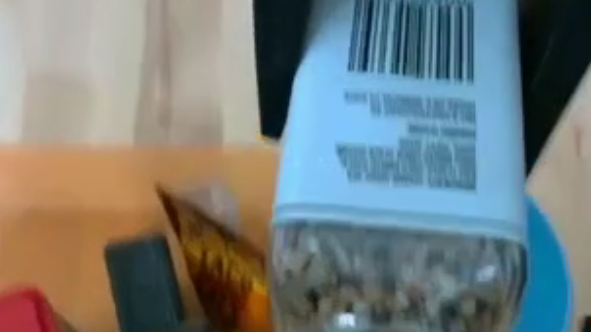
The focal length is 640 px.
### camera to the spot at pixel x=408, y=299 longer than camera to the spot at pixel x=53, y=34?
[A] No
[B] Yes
[A]

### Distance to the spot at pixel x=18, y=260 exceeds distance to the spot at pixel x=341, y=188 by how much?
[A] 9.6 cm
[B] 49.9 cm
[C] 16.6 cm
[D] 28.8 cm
[D]

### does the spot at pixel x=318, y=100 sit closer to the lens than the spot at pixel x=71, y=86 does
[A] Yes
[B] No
[A]

